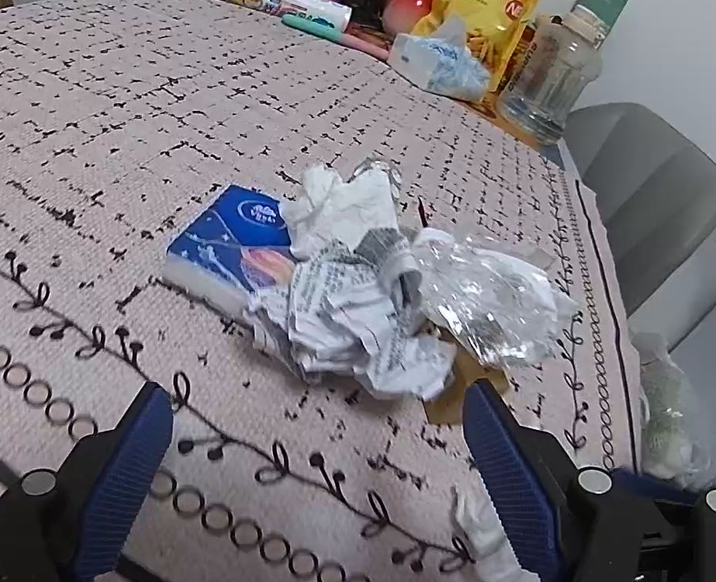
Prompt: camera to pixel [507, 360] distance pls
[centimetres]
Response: 18.3 centimetres.

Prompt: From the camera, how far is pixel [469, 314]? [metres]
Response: 0.181 metres.

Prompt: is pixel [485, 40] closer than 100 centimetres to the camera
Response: Yep.

